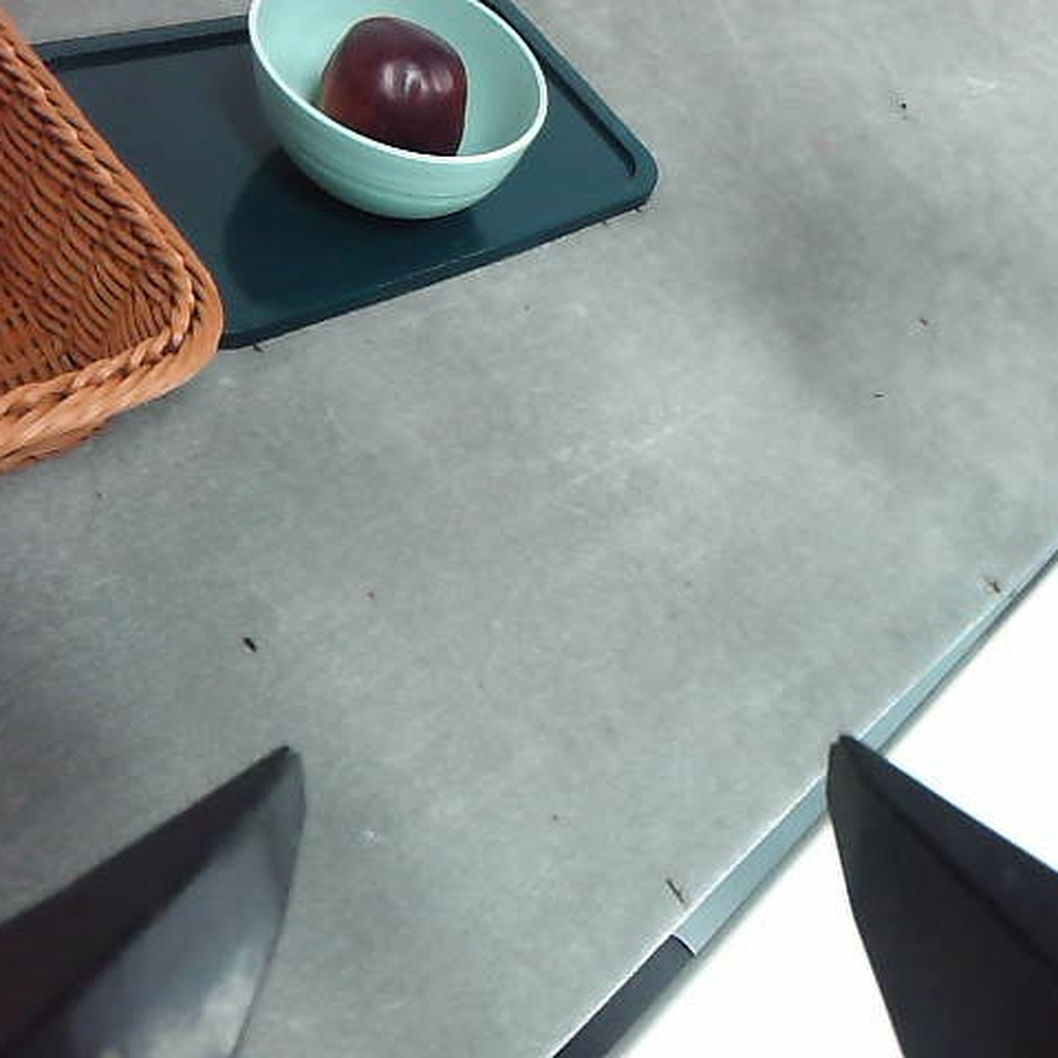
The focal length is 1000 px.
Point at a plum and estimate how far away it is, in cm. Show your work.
Pixel: (402, 84)
Edge pixels: (327, 65), (466, 100)
Size in the image = sqrt((466 - 327)^2 + (100 - 65)^2) = 143 px
Physical size: about 5.6 cm
Depth = focal length * physical size / size in the image = 1000 * 5.6 / 143 = 39.2 cm
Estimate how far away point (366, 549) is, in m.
0.353
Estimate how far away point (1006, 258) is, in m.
0.599
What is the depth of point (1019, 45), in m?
0.762
